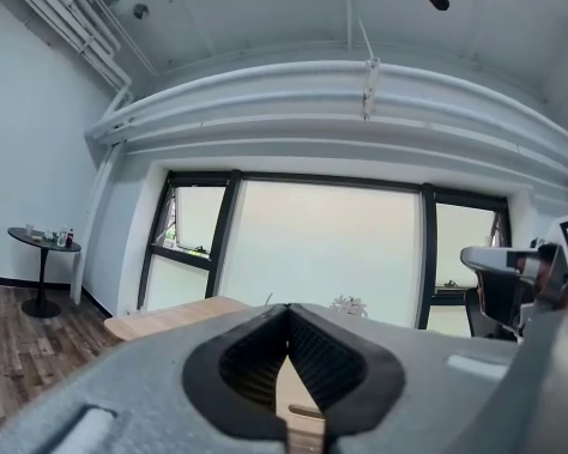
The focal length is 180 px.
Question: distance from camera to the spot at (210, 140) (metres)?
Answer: The camera is 1.462 metres from the spot at (210, 140).

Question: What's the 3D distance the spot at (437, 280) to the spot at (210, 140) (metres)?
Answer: Looks like 2.259 metres.

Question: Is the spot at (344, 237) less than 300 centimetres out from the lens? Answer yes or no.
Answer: yes

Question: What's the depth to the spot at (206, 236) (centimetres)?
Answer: 181.9 centimetres, roughly.

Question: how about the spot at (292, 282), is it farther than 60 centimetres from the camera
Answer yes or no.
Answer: yes

